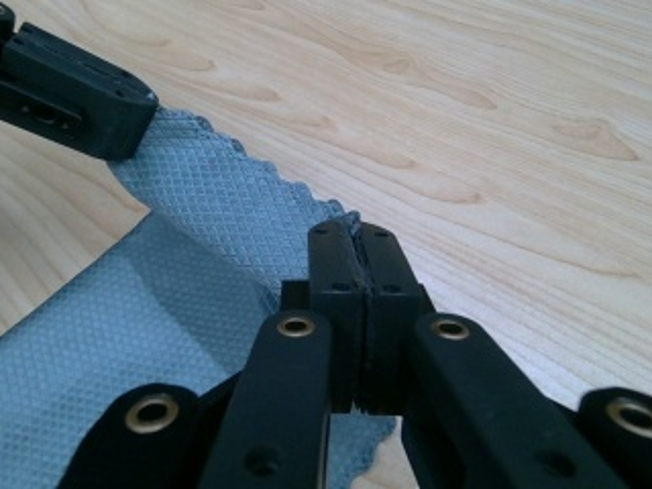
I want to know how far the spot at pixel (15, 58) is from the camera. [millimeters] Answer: Looks like 112 millimeters.
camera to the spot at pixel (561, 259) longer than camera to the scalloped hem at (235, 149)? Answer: Yes.
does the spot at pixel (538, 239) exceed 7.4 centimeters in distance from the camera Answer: Yes.
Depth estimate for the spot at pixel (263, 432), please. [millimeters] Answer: Close to 51 millimeters.
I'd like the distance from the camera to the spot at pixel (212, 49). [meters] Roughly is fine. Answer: 0.26 meters.
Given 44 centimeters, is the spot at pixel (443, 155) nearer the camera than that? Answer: Yes.
